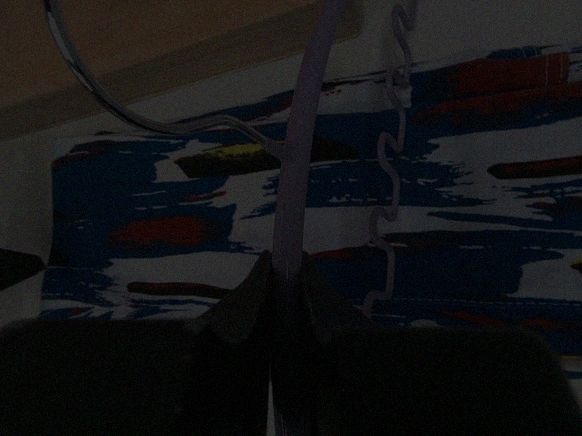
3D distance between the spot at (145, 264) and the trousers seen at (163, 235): 3 cm
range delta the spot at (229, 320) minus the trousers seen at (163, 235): -22 cm
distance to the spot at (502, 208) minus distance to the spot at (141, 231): -11 cm
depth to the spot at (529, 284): 19 cm
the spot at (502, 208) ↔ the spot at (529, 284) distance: 4 cm
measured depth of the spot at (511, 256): 20 cm
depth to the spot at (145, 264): 30 cm
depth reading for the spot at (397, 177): 24 cm
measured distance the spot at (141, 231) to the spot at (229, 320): 26 cm
